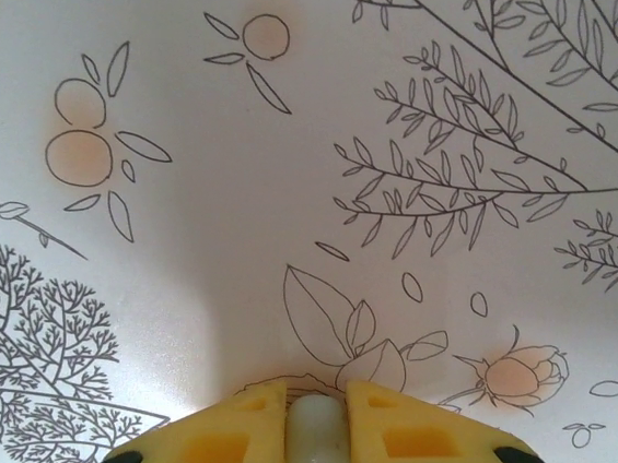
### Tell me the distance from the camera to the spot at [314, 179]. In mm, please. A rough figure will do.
around 85mm

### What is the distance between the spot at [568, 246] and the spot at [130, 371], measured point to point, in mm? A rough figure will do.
around 98mm

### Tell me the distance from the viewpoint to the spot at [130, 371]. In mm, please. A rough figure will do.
around 93mm

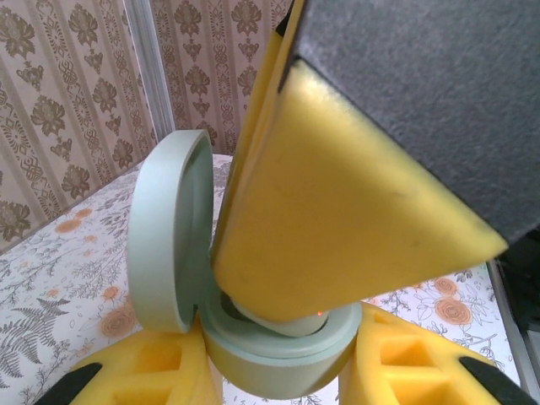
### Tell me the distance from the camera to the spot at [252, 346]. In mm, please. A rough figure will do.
around 65mm

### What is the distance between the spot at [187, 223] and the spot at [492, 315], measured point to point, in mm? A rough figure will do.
around 419mm

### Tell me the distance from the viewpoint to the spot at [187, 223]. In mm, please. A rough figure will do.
around 93mm

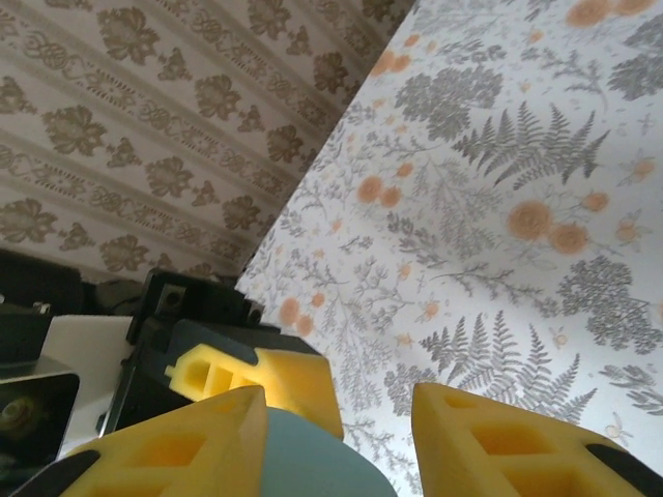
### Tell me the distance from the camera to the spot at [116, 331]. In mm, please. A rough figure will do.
around 171mm

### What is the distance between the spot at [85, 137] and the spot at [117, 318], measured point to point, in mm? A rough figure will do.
around 466mm

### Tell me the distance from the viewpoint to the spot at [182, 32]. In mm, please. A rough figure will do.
around 540mm

